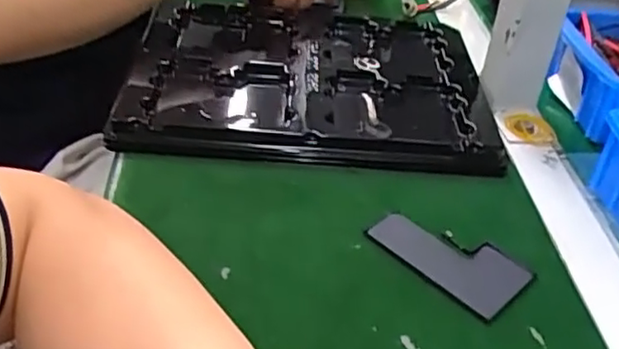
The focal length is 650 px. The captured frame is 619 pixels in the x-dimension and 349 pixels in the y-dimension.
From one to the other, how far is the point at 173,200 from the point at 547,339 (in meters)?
0.25

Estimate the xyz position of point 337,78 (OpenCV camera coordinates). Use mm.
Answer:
(23, -79, 529)

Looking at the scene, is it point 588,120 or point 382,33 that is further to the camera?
point 382,33

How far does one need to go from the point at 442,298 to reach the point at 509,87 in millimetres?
211

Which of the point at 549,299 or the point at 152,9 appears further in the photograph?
the point at 152,9

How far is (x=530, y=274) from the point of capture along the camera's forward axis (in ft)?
1.31

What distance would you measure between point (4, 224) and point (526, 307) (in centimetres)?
28.6

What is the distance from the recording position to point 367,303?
37.5 centimetres

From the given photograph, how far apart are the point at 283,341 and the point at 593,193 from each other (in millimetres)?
261

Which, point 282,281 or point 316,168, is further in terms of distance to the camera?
point 316,168

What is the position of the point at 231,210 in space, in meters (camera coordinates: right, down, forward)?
(-0.051, 0.024, 0.427)

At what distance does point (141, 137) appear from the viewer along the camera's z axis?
1.506ft

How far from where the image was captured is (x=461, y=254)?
408 millimetres

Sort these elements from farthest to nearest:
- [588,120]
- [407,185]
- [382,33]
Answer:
[382,33], [588,120], [407,185]

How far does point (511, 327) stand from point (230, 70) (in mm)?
294

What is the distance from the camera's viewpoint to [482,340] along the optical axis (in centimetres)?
36.2

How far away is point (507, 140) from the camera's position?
51.0cm

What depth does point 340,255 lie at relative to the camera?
402mm

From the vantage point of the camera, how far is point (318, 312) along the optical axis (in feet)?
1.21

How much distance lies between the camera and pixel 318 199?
438 millimetres

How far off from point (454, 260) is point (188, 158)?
0.651 ft

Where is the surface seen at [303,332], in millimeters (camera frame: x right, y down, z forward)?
(-3, 87, 358)

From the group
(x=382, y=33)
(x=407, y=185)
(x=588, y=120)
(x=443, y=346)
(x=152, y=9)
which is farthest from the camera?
(x=152, y=9)
